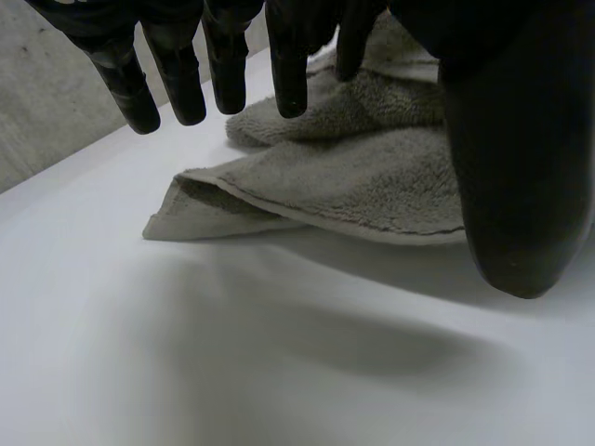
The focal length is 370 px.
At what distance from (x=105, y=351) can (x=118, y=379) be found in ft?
0.09

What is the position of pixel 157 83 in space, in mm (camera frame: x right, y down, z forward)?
(-262, -267, 676)

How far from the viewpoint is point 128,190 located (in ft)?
1.29

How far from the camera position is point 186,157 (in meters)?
0.43

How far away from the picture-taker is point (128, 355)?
0.20m

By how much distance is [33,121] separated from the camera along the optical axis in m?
0.54

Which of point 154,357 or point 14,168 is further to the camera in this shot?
point 14,168

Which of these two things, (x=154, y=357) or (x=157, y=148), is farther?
(x=157, y=148)

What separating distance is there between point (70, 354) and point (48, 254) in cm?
14.8

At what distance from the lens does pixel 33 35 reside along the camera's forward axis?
52.5 cm

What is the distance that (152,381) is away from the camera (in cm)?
18.8

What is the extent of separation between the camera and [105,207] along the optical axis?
37.5 cm

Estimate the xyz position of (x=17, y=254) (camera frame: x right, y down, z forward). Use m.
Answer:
(-0.266, 0.027, 0.342)

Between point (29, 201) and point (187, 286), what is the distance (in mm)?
349

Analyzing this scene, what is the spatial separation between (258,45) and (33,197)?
2.016ft

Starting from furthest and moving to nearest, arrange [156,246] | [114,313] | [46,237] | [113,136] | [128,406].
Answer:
[113,136] → [46,237] → [156,246] → [114,313] → [128,406]

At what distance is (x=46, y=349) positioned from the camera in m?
0.23
